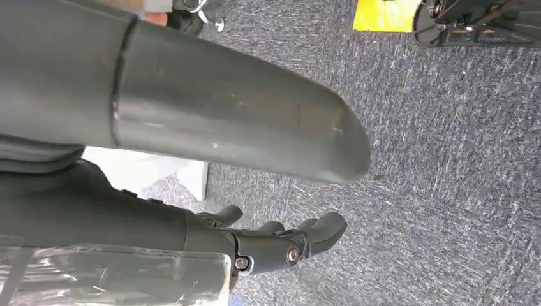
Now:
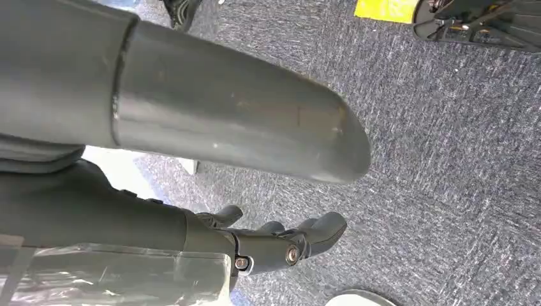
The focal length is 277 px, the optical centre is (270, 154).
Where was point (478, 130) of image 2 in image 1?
[495, 131]
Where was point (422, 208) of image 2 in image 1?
[445, 218]
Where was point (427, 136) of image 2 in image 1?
[441, 142]
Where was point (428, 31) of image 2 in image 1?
[430, 37]
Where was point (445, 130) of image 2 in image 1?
[460, 134]
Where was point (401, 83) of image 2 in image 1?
[408, 90]
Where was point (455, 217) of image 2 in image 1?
[482, 224]
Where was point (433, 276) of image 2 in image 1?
[466, 291]
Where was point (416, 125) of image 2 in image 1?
[429, 131]
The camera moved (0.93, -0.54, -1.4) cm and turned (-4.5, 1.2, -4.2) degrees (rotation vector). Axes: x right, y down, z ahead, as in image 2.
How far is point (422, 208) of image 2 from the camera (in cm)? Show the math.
In image 1: (445, 218)
Lens distortion: small
Corrected for the turn = (445, 218) rotated by (4.5, -1.2, 4.2) degrees = (430, 207)
Shift in x = 430 - 422 = 8 px, too small to triangulate
Estimated depth ≈ 59.4 cm
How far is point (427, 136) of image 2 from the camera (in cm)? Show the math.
In image 1: (441, 142)
Lens distortion: small
Corrected for the turn = (441, 142) rotated by (4.5, -1.2, 4.2) degrees = (435, 133)
Shift in x = 435 - 427 = 8 px, too small to triangulate
Estimated depth ≈ 56.9 cm
